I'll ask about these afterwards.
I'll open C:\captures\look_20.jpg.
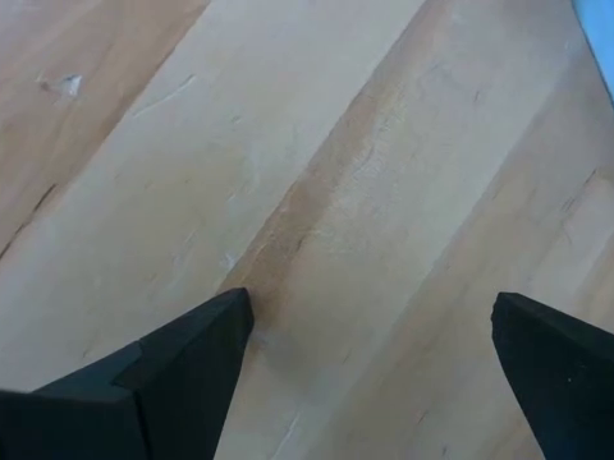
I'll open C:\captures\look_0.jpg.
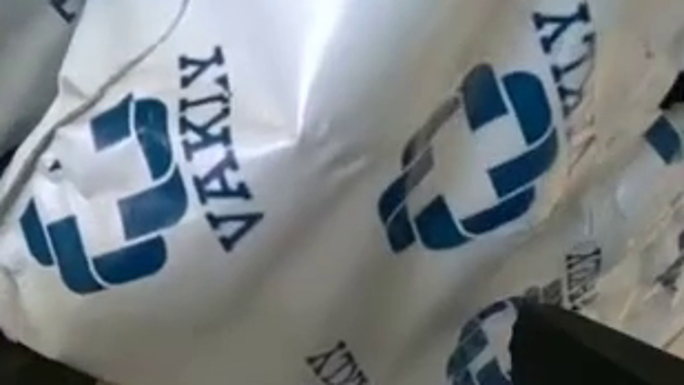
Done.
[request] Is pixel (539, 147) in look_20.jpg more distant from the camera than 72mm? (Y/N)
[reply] Y
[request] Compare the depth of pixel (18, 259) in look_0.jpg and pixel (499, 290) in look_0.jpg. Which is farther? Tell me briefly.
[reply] Pixel (499, 290) in look_0.jpg, I'd say.
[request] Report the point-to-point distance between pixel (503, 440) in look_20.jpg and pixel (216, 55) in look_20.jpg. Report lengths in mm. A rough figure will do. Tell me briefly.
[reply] Around 139mm.
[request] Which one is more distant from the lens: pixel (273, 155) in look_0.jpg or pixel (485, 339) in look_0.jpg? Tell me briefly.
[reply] Pixel (485, 339) in look_0.jpg is the more distant one.
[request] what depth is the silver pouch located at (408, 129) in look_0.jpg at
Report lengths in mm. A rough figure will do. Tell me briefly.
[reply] Depth: 72mm.
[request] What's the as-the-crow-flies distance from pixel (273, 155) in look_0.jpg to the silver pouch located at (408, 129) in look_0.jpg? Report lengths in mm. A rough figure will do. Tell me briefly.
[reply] Close to 14mm.
